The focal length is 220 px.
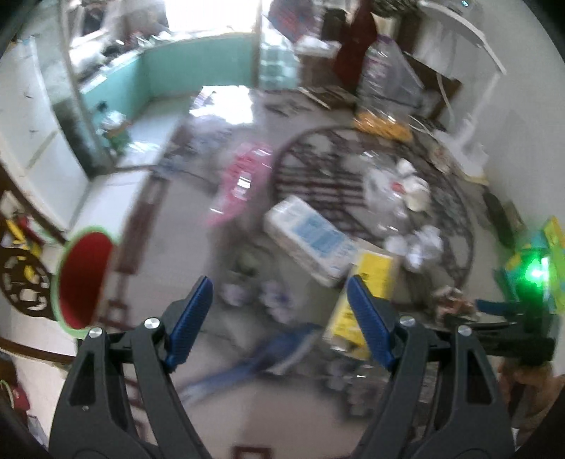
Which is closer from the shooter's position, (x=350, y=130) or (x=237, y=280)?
(x=237, y=280)

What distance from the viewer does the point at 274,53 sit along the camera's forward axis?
2.795ft

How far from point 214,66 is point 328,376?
2.709 meters

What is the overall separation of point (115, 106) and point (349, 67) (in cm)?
206.3

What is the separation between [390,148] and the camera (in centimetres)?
44.8

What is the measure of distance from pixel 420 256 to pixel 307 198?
0.187 meters

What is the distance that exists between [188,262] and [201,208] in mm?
88

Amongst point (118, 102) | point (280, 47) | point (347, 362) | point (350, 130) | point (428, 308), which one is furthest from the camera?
point (118, 102)

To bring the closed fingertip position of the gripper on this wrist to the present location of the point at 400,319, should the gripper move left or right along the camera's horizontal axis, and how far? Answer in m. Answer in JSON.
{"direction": "right", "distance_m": 0.051}

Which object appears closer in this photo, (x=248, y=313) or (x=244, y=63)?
(x=248, y=313)

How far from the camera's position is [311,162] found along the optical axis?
38.7 cm

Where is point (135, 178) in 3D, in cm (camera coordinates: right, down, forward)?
(-108.5, -31.9, 132.8)

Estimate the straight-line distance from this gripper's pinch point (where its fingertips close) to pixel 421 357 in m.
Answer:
0.093

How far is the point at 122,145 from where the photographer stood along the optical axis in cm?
141.4

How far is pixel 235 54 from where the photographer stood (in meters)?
1.821

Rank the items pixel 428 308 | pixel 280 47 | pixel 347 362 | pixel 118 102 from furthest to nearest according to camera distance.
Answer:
pixel 118 102, pixel 280 47, pixel 428 308, pixel 347 362

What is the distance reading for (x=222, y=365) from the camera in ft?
0.633

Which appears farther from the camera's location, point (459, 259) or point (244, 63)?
point (244, 63)

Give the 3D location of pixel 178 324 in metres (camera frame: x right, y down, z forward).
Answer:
(-0.042, 0.042, 0.075)

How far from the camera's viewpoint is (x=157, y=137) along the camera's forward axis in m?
1.624

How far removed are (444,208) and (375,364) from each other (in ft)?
1.100

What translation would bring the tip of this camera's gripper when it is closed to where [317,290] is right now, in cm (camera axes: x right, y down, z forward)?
(4.4, 4.9, 12.3)

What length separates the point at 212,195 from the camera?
1.062ft

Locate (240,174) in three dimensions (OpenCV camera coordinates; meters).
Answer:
(-0.060, -0.069, 0.309)

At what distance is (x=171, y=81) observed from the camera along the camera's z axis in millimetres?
1968

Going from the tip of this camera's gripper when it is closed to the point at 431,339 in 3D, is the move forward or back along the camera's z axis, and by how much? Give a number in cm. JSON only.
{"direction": "back", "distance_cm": 6.8}

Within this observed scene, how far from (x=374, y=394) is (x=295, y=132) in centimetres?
48.0
